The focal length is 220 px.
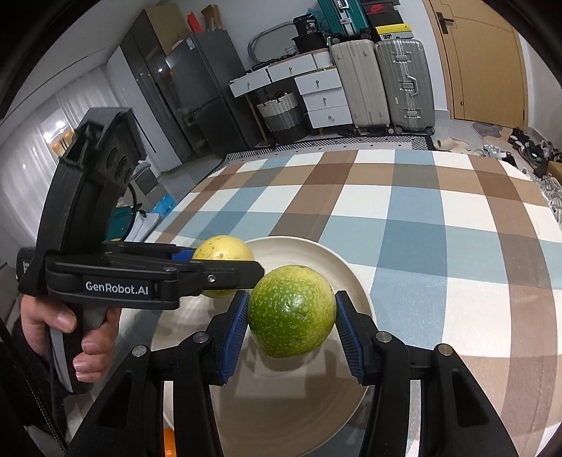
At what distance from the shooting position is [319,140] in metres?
1.645

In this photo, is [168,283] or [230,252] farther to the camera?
[230,252]

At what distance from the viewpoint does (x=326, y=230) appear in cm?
23.5

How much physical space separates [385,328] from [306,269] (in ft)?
0.274

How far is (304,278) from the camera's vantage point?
0.108 meters

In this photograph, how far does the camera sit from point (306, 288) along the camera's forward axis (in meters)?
0.104

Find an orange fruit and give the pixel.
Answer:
(169, 441)

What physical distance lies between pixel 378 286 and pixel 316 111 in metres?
1.755

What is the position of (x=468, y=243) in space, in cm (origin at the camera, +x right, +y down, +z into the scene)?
(17.0, 0.0, 15.6)

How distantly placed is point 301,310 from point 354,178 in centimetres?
24.2

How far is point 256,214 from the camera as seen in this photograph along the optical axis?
303mm

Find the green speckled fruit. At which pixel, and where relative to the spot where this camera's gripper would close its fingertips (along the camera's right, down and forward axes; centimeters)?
[291,311], offset (-0.1, -0.5, -3.1)

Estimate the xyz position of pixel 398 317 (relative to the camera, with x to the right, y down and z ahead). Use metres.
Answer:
(0.082, 0.056, 0.143)

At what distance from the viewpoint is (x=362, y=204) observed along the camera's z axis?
0.246 m

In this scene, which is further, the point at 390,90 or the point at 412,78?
the point at 390,90

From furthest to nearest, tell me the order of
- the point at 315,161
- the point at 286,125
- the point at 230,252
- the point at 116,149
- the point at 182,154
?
the point at 182,154 → the point at 286,125 → the point at 315,161 → the point at 230,252 → the point at 116,149

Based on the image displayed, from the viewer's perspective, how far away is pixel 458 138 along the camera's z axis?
109.4 centimetres

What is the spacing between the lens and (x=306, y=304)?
0.100 meters

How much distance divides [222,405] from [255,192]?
12.24 inches
